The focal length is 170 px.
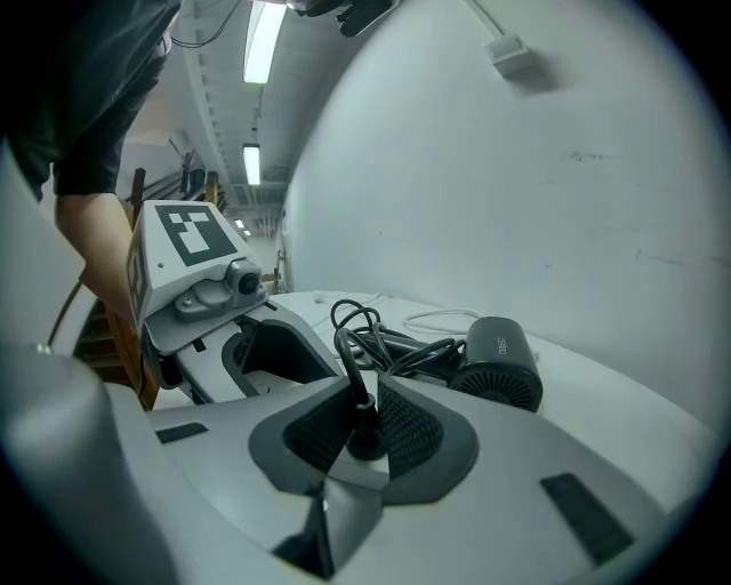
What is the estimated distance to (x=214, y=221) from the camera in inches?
4.03

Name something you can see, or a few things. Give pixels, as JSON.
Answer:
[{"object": "black plug", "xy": [366, 435]}]

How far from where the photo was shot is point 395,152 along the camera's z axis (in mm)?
482

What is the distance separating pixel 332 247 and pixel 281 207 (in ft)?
12.347

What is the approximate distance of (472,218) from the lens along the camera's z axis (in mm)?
328

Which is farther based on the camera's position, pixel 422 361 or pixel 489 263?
pixel 489 263

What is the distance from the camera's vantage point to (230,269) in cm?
10.2

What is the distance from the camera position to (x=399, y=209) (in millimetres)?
518

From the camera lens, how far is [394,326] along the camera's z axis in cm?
33.9

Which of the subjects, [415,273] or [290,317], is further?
[415,273]

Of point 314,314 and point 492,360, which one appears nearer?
point 492,360

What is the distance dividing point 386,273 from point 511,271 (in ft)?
1.324

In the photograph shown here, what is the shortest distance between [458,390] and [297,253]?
2413 mm

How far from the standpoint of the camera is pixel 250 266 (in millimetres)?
113

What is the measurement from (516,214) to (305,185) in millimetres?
1916

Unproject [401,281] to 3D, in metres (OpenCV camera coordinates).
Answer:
(0.109, -0.031, 0.556)

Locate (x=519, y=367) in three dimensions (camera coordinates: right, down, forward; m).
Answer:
(0.097, 0.049, 0.084)

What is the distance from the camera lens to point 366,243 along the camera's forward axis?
0.717 metres
